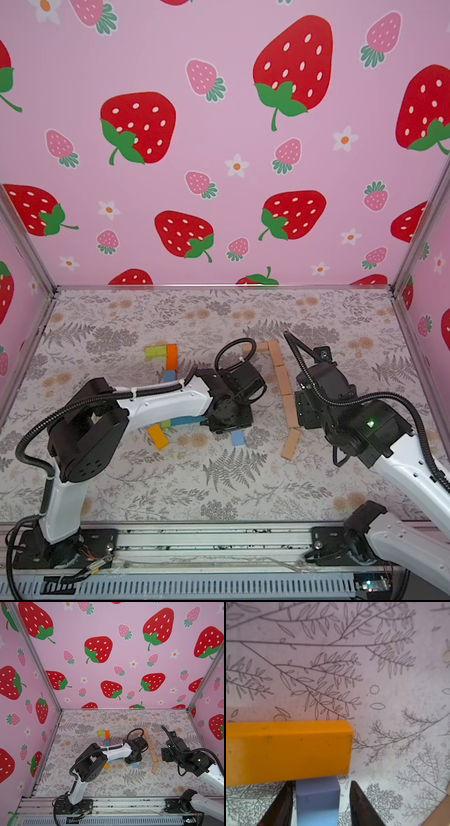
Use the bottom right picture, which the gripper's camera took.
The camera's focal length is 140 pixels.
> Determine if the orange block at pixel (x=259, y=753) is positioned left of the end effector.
yes
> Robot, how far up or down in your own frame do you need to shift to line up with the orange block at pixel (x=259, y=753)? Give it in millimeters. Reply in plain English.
In the tool frame, the up-or-down offset from the tool line to the orange block at pixel (x=259, y=753) is 39mm up.
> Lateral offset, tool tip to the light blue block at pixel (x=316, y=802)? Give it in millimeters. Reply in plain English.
The lateral move that lines the hand up with the light blue block at pixel (x=316, y=802) is 3mm left.
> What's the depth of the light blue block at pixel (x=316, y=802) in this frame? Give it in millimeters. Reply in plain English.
The distance from the camera to the light blue block at pixel (x=316, y=802) comes out to 77mm.
